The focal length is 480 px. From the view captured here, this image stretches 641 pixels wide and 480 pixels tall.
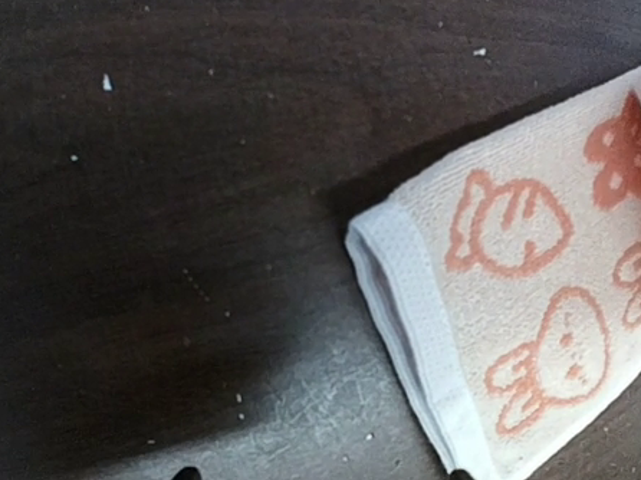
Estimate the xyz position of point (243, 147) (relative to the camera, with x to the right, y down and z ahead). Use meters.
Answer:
(-0.021, -0.025, 0.129)

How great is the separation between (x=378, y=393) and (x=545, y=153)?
98mm

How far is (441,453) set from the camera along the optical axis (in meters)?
0.15

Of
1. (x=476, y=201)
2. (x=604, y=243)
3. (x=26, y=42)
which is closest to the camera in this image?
(x=26, y=42)

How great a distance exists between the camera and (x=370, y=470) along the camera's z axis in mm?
147

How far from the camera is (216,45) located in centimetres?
12.5

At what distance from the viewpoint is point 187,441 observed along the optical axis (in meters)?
0.13

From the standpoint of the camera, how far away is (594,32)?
0.580 ft

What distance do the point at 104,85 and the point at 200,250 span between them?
5.2 cm

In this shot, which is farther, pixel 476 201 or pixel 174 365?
pixel 476 201

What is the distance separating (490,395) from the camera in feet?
0.50

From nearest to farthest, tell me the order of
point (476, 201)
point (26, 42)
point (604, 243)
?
1. point (26, 42)
2. point (476, 201)
3. point (604, 243)

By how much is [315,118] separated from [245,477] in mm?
108

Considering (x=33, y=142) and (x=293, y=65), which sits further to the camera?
(x=293, y=65)

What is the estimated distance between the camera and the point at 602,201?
171 millimetres

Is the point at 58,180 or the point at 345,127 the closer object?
the point at 58,180

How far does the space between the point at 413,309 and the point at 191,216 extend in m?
0.07

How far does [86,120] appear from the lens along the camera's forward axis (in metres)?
0.11

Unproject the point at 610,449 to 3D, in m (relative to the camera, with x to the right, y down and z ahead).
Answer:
(0.141, 0.102, 0.192)

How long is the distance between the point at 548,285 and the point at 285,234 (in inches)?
3.82

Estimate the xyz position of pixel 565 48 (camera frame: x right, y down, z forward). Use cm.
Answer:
(10.0, -7.8, 17.0)

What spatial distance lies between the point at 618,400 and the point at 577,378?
51mm

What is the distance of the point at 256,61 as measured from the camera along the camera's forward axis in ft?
0.42
